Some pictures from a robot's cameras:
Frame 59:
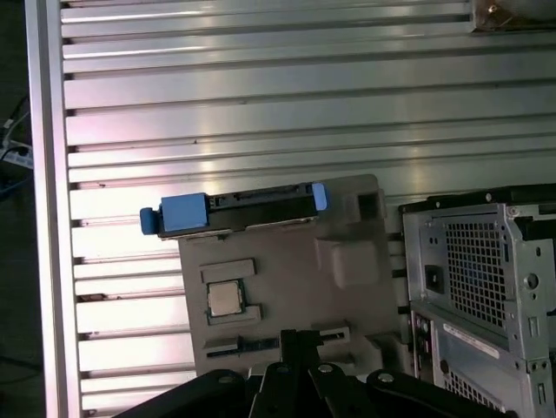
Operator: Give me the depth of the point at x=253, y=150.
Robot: Somewhere near 373 mm.
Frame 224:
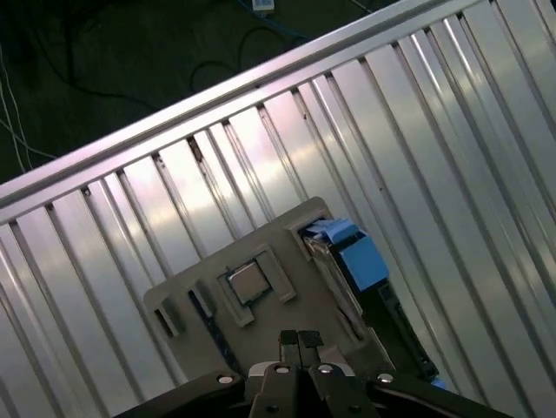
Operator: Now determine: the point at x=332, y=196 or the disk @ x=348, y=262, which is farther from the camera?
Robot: The more distant is the point at x=332, y=196.
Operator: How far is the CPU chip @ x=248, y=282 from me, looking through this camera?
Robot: Approximately 338 mm.
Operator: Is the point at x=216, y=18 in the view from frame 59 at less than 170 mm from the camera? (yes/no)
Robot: No
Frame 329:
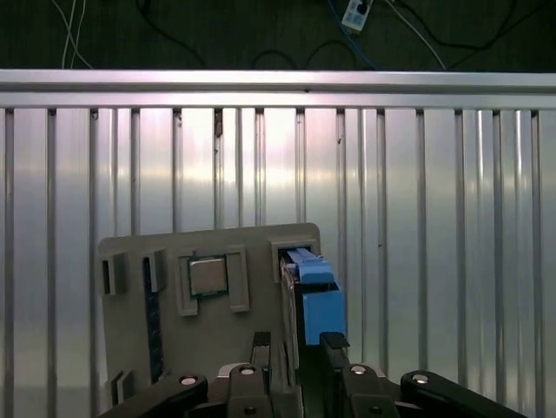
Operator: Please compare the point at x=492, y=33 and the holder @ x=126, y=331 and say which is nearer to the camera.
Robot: The holder @ x=126, y=331 is nearer the lens.
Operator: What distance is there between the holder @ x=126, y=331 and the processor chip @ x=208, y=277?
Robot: That's roughly 94 mm.
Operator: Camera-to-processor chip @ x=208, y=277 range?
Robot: 313 mm, roughly.
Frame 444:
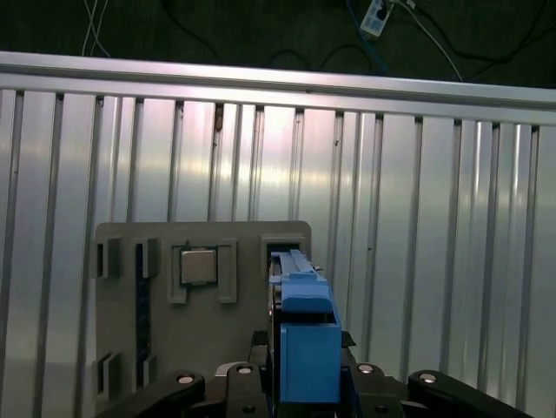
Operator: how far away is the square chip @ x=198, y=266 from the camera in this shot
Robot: Maybe 321 mm.
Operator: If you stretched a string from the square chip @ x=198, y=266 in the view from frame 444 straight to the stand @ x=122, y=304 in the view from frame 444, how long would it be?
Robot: About 84 mm, straight-line.
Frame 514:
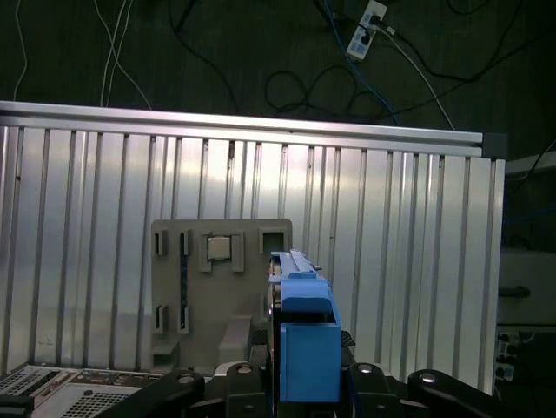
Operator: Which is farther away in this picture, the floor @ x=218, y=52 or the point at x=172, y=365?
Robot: Looks like the floor @ x=218, y=52.
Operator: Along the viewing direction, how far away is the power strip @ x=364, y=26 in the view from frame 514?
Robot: Approximately 1324 mm.
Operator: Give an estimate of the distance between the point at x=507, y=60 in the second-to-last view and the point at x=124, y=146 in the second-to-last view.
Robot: 1361 mm or so.
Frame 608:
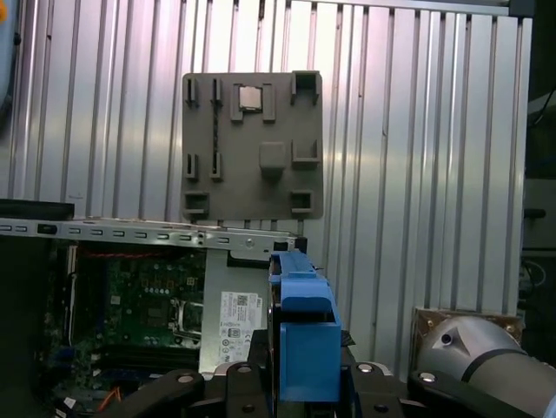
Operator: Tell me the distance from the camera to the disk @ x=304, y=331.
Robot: I'd say 120 mm.
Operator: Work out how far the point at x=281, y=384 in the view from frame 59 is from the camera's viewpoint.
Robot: Close to 103 mm.
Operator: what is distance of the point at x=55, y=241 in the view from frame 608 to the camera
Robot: About 493 mm.
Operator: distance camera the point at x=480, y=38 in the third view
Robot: I'd say 1202 mm.
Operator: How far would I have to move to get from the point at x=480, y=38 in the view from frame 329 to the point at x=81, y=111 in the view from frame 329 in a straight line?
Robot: Close to 1361 mm.
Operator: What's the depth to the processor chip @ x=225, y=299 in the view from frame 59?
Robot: Depth: 348 mm.
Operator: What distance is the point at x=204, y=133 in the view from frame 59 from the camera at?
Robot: The camera is 372 mm from the point at x=204, y=133 in the view from frame 59.
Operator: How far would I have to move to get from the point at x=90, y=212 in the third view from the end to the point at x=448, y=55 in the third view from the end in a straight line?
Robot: My estimate is 1273 mm.
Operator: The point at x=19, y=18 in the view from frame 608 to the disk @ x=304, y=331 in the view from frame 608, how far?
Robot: Roughly 647 mm in a straight line.
